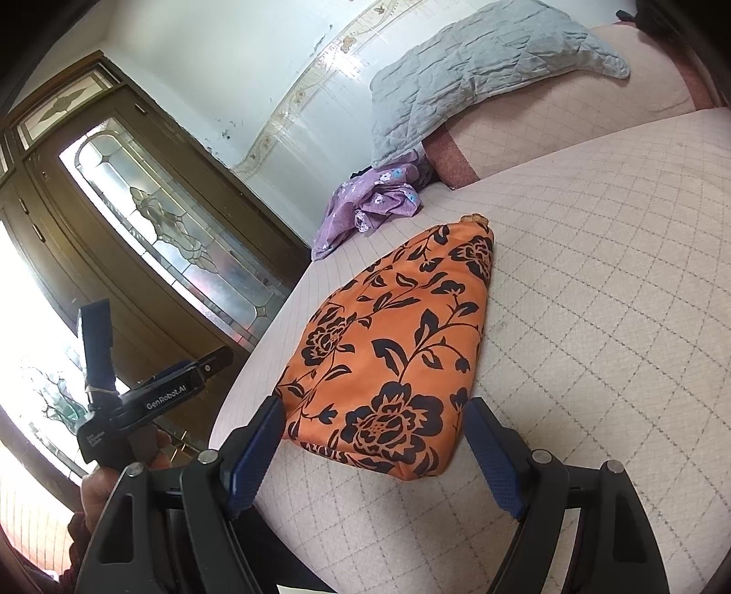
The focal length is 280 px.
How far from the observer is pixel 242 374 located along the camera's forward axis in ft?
2.279

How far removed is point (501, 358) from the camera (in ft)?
0.715

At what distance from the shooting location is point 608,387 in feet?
0.433

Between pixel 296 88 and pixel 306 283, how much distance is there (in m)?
0.764

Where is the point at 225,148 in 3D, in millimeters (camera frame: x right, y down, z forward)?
(-712, -849, 1048)

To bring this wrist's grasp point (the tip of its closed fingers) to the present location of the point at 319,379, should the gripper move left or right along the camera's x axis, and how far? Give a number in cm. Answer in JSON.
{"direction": "left", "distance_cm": 5.3}

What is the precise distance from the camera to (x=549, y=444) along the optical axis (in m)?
0.139

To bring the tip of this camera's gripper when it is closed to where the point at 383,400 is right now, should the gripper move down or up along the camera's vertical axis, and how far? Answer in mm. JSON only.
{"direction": "down", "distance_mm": 24}

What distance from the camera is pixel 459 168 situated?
549 millimetres

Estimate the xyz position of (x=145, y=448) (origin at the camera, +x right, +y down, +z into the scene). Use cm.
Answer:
(-18.0, 10.1, 15.2)

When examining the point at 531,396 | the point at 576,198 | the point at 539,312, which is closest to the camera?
the point at 531,396

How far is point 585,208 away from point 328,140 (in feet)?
3.196

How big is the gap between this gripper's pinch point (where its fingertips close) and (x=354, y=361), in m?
0.125

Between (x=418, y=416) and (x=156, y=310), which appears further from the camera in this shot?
(x=156, y=310)

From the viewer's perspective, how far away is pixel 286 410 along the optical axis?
28.8 cm

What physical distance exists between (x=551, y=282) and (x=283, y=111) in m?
1.140

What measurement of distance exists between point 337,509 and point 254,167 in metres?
1.411

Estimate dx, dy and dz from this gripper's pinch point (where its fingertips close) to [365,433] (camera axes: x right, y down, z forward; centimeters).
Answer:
(-0.5, 4.2, 5.8)

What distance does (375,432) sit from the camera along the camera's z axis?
184mm

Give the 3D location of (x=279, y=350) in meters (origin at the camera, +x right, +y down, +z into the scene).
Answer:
(-0.199, 0.064, 0.589)

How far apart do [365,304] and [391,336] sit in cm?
8.2

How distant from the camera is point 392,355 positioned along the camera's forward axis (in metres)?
0.226

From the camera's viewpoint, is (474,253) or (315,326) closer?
(474,253)

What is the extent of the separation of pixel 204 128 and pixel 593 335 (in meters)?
1.608

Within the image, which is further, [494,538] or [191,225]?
[191,225]

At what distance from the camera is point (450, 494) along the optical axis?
0.161 metres

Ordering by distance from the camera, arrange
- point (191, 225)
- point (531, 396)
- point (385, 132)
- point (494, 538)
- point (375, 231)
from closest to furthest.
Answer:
point (494, 538) < point (531, 396) < point (385, 132) < point (375, 231) < point (191, 225)
